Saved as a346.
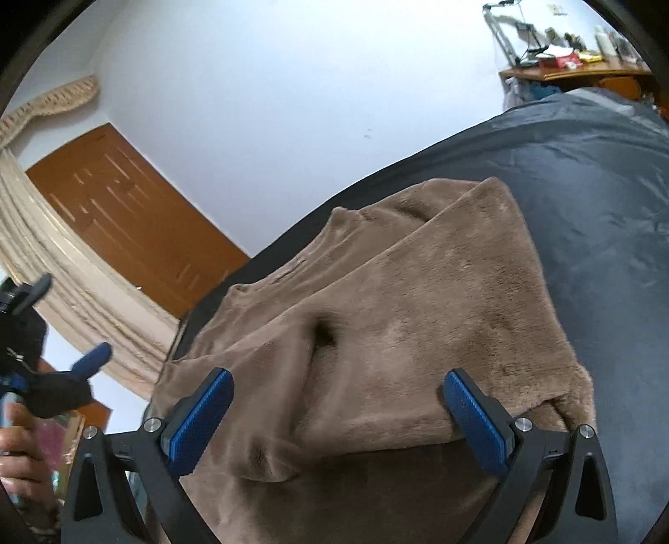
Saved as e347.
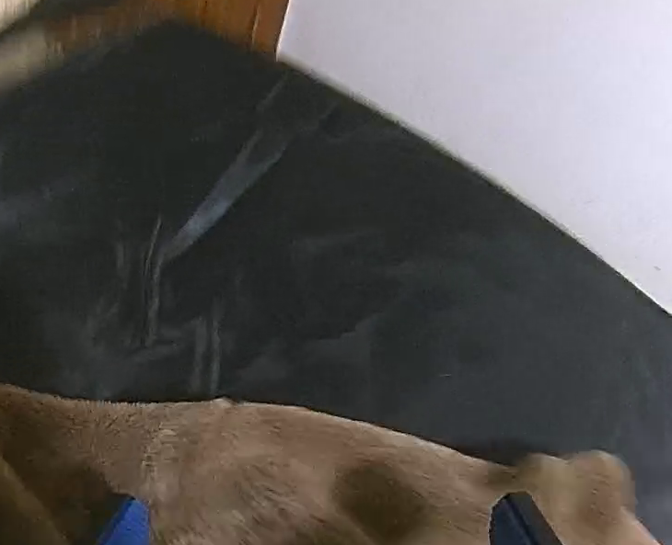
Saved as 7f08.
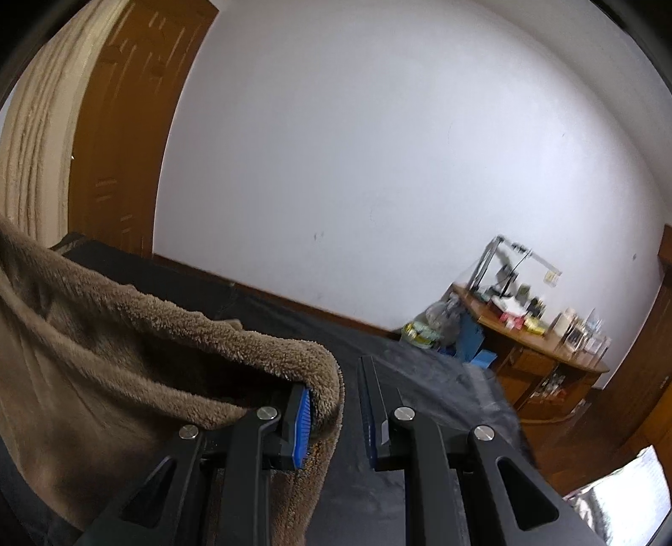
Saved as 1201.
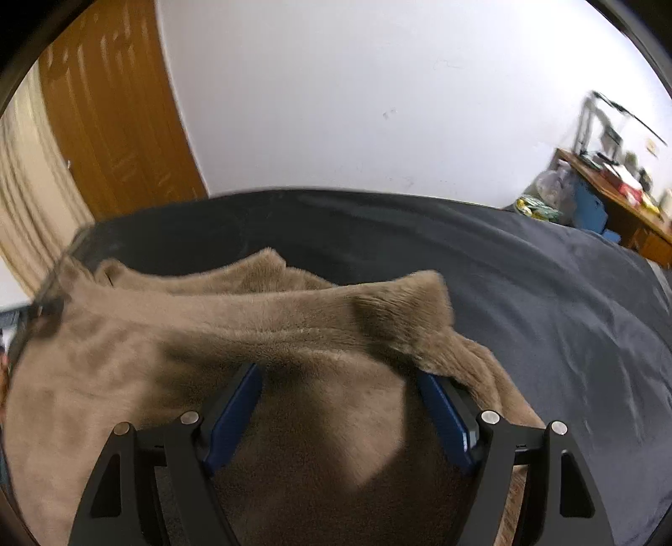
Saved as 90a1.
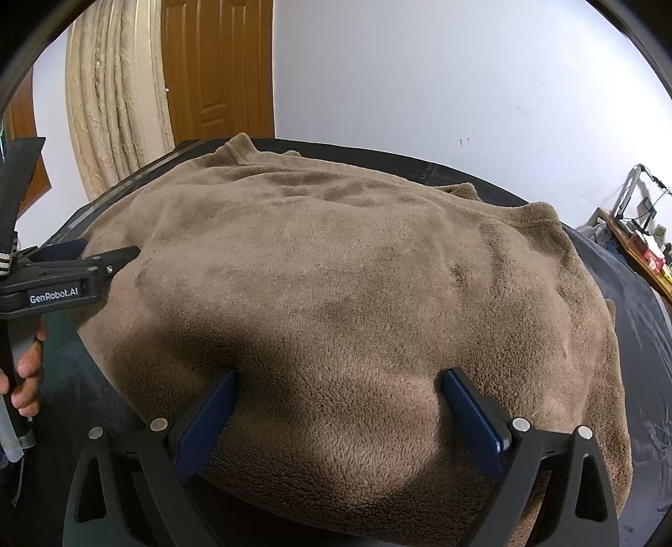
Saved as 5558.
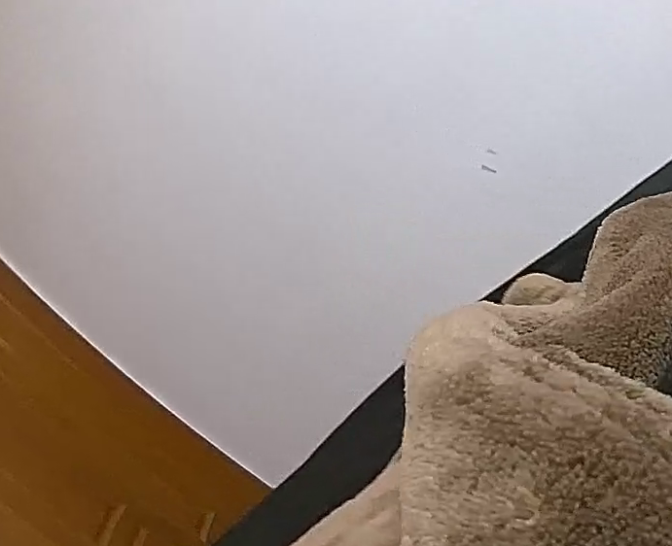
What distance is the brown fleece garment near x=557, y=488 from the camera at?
Approximately 3.3 inches.
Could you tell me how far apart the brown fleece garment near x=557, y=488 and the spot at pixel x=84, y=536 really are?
Roughly 64.7 inches in a straight line.
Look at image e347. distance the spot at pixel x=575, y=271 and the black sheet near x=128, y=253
I get 6.5 inches.
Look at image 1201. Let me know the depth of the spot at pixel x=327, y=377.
4.0 inches from the camera.
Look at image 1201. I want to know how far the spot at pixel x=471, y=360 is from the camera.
3.6 inches.
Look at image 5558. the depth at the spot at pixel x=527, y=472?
3.4 inches from the camera.
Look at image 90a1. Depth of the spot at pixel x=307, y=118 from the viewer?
It's 54.6 inches away.
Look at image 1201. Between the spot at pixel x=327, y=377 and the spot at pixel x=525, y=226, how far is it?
About 9.2 inches, straight-line.
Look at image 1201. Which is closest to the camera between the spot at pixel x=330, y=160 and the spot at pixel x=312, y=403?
The spot at pixel x=312, y=403, by the look of it.
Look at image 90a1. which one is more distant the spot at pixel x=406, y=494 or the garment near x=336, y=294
The garment near x=336, y=294 is further away.
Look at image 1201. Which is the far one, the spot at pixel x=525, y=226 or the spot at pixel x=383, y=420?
The spot at pixel x=525, y=226.
